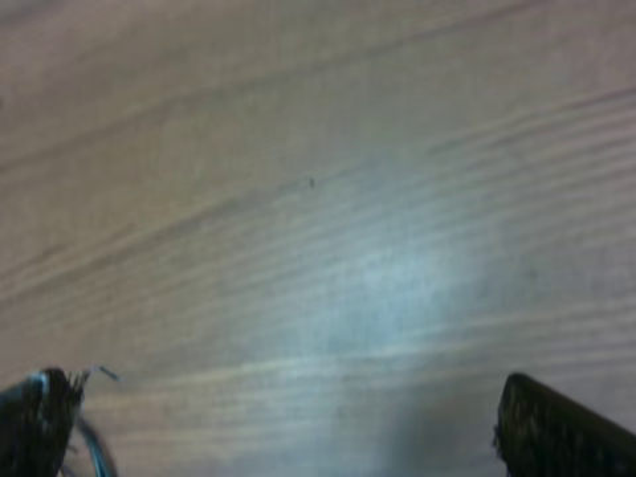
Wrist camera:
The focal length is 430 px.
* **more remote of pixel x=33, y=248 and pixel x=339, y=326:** Pixel x=33, y=248.
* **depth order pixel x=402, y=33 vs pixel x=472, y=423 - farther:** Pixel x=402, y=33.
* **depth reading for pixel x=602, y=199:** 26.9 cm.
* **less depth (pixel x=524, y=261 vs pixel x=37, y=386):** Pixel x=37, y=386.
